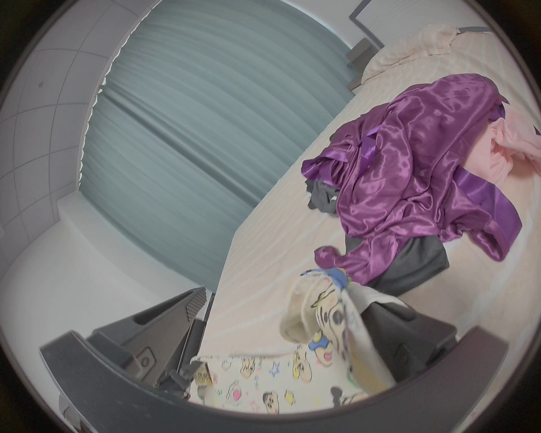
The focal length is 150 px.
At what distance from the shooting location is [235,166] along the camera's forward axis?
1.238 meters

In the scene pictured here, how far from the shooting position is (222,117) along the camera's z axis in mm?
1045

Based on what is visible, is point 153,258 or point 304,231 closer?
point 304,231

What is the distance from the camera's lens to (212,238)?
1589 mm

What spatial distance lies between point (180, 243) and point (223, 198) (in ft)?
2.851

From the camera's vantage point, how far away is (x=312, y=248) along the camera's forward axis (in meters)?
0.311

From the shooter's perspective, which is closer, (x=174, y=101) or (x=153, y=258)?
(x=174, y=101)

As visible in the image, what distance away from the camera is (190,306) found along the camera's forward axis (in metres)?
0.070

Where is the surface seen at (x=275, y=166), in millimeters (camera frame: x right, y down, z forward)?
(46, -445, 1243)

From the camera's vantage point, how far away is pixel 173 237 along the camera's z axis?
1.585 metres

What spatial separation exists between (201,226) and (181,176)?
0.574 metres

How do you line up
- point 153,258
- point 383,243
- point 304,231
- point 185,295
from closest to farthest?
point 185,295, point 383,243, point 304,231, point 153,258

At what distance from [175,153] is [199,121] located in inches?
14.77

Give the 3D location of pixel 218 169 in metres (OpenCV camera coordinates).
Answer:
(-0.463, -0.424, 1.244)

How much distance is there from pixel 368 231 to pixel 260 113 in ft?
4.094

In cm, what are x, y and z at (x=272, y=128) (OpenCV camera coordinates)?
(2.2, -73.5, 110.2)

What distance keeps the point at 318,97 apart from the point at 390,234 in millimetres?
1351

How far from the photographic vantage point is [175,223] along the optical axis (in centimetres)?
149.7

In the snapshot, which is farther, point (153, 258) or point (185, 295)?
point (153, 258)

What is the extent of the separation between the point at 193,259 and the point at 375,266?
6.637 feet

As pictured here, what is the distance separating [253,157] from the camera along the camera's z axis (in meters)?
1.208

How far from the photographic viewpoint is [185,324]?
0.064 meters

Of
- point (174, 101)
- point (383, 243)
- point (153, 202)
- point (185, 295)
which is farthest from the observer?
point (153, 202)
